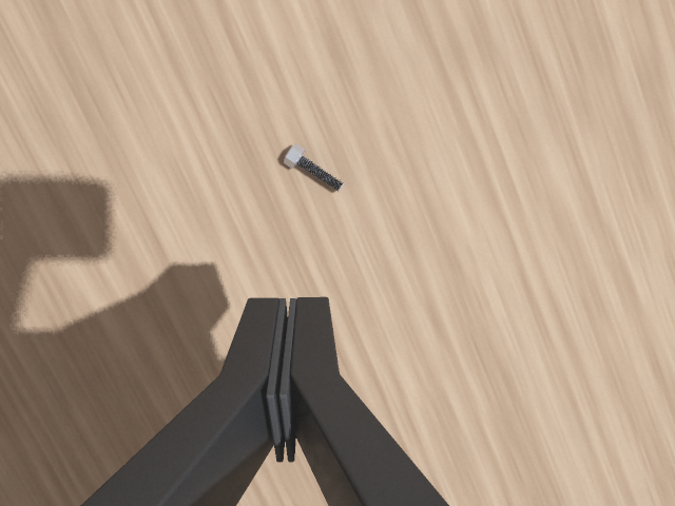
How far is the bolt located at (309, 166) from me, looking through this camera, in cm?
approximately 16.9 centimeters
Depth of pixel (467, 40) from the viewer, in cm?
approximately 16.9 centimeters
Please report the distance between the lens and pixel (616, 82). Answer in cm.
approximately 17.2 centimeters
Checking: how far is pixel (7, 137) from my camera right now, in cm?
approximately 17.1 centimeters
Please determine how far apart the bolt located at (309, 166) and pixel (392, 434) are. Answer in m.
approximately 0.120 meters
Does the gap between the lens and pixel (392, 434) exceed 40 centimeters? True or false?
false
